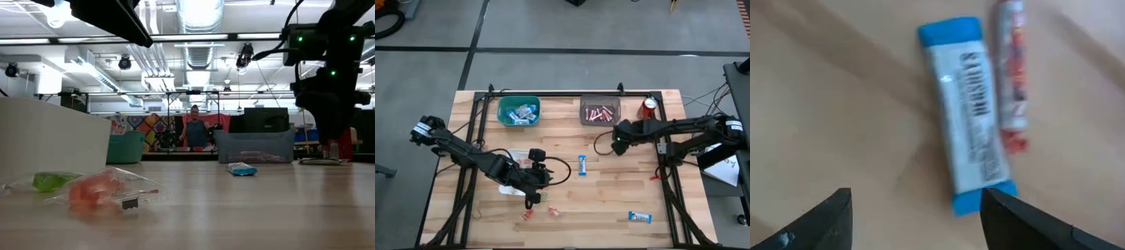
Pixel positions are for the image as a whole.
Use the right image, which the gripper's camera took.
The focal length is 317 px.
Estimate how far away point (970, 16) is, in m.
0.163
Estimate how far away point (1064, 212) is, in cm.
17.7
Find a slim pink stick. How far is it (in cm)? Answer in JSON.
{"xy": [1011, 66], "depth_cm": 15.9}
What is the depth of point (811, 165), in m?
0.154
